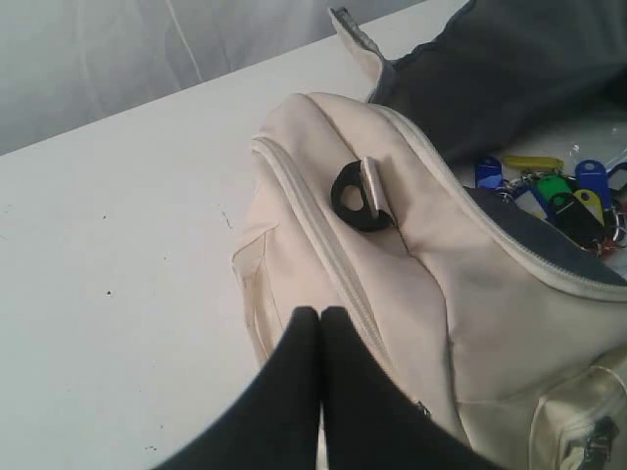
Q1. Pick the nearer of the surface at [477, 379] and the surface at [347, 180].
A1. The surface at [477, 379]

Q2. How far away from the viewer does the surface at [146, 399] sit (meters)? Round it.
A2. ~0.39 metres

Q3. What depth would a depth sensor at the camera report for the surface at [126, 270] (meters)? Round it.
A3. ~0.48 metres

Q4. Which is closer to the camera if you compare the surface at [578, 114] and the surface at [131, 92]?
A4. The surface at [578, 114]

